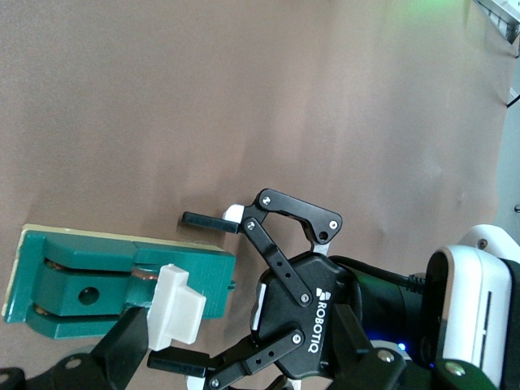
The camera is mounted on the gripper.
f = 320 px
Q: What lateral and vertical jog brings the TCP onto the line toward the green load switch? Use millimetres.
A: Left by 75 millimetres / up by 23 millimetres.
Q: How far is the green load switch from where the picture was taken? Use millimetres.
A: 144 millimetres.
